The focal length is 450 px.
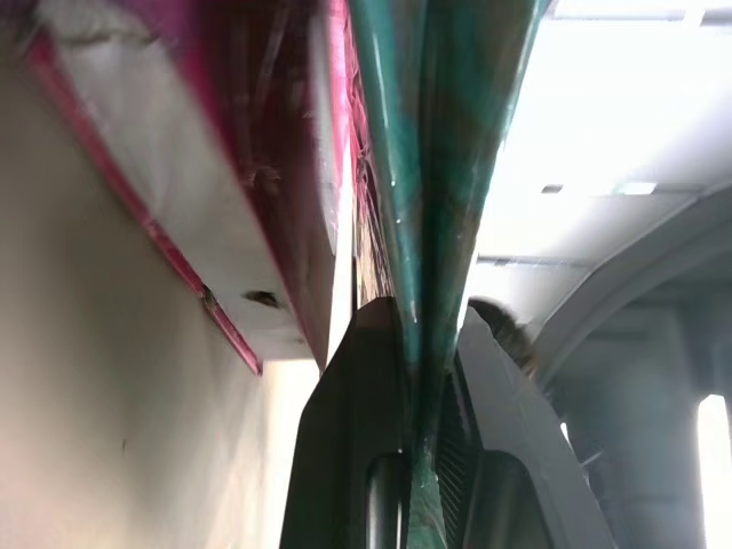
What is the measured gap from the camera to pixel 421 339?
0.221 feet

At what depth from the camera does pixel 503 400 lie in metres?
0.062

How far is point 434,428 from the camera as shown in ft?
0.236

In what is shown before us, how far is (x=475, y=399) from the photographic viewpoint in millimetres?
61

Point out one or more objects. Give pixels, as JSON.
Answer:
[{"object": "teal cover", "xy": [429, 172]}]

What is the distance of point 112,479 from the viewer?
3.81 inches

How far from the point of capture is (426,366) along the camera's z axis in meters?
0.068

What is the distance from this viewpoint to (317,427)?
0.062 metres

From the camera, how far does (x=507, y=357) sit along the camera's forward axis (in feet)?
0.227
